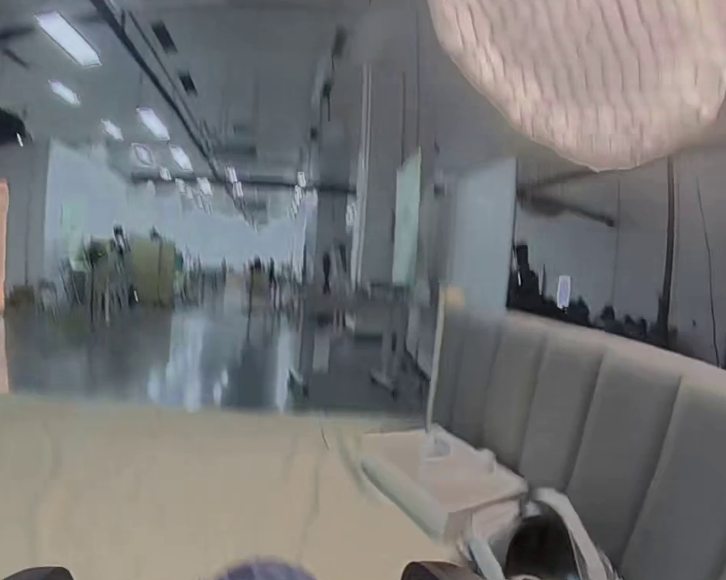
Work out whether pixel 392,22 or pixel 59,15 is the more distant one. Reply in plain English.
Pixel 392,22 is more distant.

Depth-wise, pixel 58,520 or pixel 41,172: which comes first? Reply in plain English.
Pixel 58,520 is in front.

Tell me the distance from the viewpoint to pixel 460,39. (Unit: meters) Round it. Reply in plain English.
Pixel 460,39 sits about 1.2 m away.

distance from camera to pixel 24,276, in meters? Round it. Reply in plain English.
Its depth is about 5.6 m.

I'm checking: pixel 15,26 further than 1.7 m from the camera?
yes

